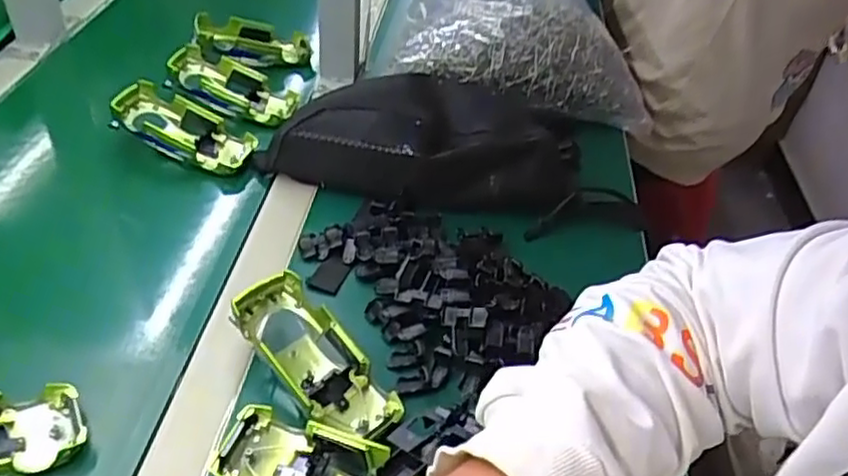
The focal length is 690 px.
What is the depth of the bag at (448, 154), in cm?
64.9
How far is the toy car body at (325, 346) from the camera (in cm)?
46.9
